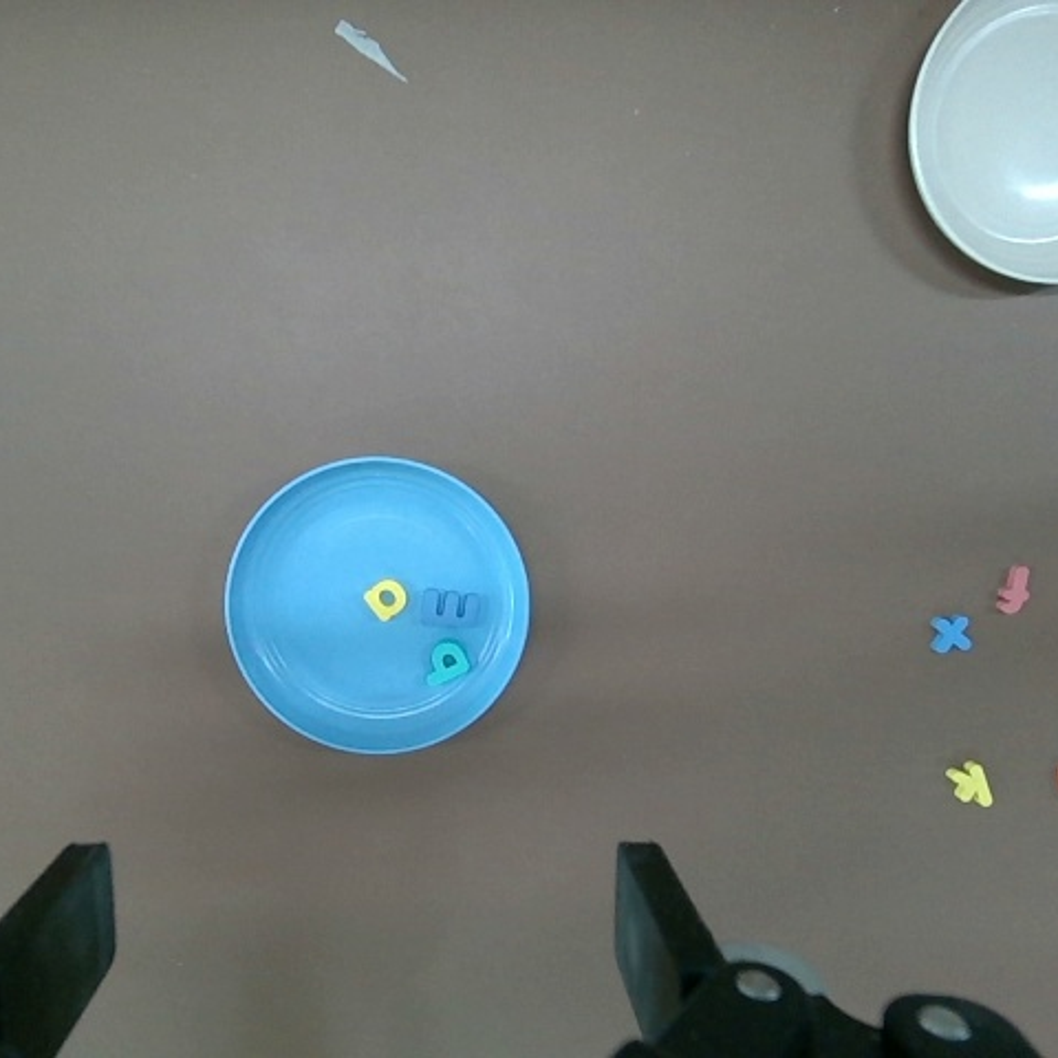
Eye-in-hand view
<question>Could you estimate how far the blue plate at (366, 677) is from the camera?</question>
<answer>Approximately 57.8 cm.</answer>
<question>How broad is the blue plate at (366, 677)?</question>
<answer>I'd say 19.5 cm.</answer>
